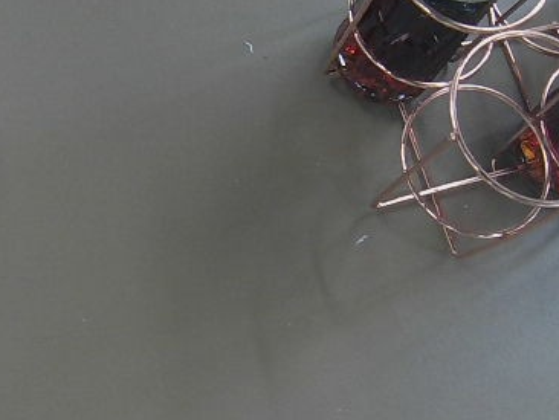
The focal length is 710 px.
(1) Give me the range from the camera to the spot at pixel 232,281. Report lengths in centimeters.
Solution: Approximately 40.7 cm.
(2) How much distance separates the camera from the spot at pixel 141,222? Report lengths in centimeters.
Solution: Approximately 40.4 cm.
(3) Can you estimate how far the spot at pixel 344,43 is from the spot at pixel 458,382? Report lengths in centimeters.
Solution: Approximately 21.1 cm.
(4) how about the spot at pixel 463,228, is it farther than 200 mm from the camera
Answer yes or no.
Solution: Yes.
